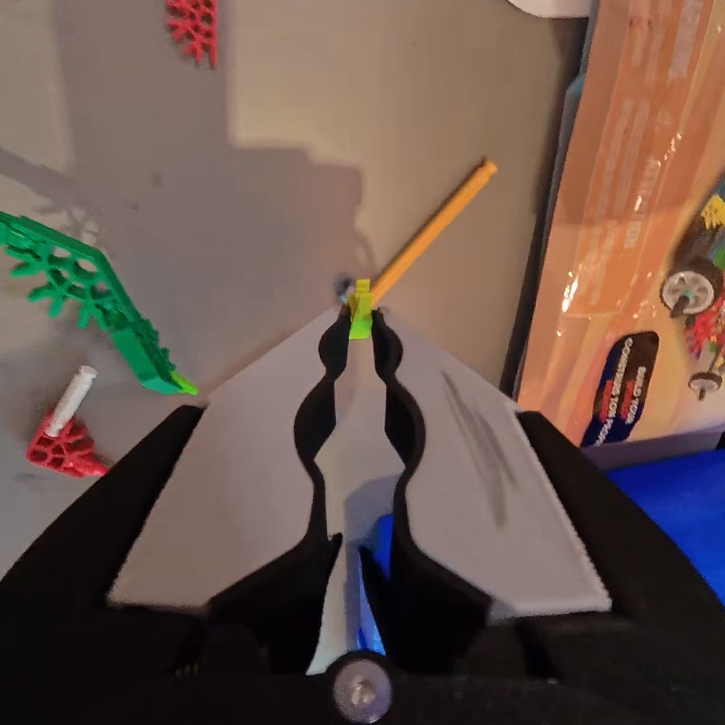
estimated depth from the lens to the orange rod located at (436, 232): 0.205m.
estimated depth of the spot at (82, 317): 0.150m.
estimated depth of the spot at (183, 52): 0.162m.
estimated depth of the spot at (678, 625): 0.061m.
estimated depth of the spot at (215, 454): 0.085m.
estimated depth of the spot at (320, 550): 0.071m.
